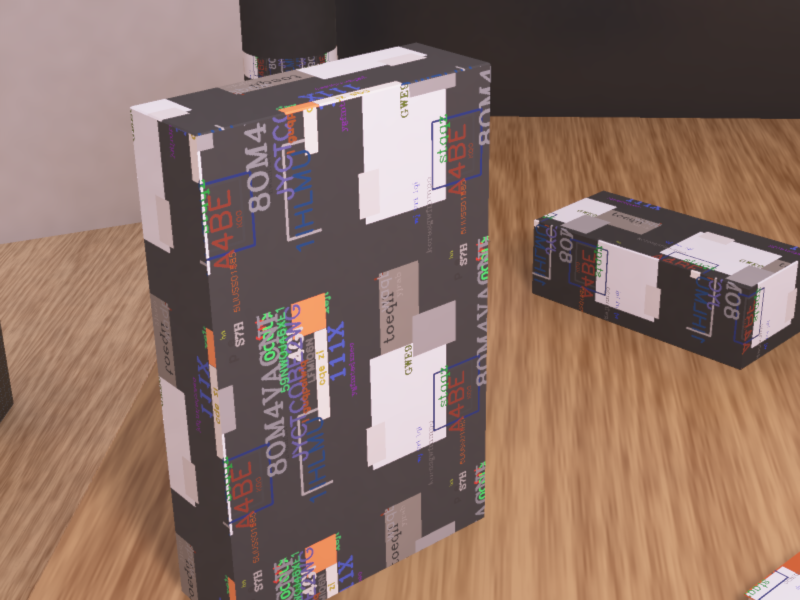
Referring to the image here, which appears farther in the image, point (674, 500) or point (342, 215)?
point (674, 500)

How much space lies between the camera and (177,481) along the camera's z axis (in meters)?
0.697

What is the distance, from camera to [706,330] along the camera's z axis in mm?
970

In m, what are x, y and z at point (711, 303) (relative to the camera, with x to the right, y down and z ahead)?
(0.228, 0.003, 0.959)

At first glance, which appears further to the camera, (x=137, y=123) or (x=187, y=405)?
(x=187, y=405)

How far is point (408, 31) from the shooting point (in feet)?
4.916

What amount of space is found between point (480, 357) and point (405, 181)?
0.428 ft

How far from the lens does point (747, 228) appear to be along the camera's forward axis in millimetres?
1208

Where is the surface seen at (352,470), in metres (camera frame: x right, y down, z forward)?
(-0.026, 0.092, 0.707)

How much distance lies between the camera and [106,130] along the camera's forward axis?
3350 mm

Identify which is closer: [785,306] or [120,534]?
[120,534]

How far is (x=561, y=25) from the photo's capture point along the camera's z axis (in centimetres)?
148.1

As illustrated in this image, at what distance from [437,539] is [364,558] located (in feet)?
0.183

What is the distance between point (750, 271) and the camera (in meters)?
0.959

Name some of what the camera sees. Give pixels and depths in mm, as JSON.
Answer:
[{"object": "box", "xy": [319, 316], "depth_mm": 656}]

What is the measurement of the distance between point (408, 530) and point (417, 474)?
0.117ft

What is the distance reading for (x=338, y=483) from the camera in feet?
2.308

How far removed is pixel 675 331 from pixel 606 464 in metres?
0.181
